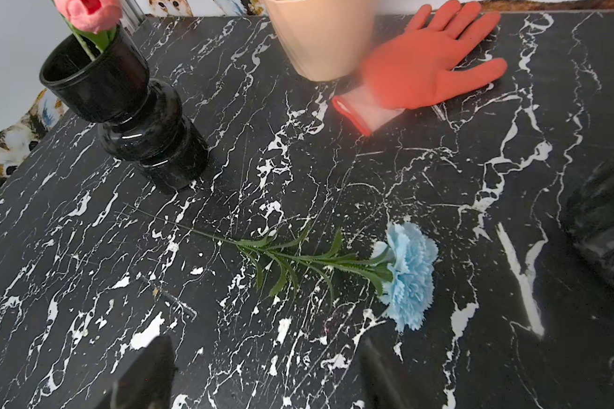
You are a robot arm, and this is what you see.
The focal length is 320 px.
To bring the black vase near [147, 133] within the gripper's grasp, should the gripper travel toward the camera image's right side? no
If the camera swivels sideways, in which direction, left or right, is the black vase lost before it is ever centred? right
